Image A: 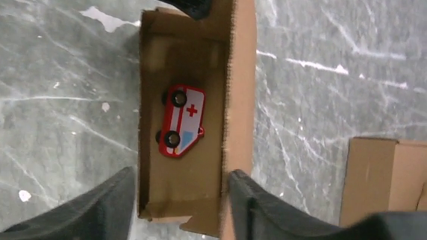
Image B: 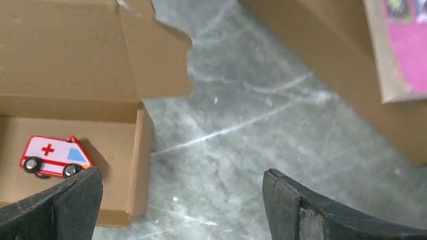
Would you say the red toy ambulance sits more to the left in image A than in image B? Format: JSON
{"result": "no"}
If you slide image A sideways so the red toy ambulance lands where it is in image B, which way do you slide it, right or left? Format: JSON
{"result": "left"}
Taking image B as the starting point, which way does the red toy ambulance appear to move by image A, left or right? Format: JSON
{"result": "right"}
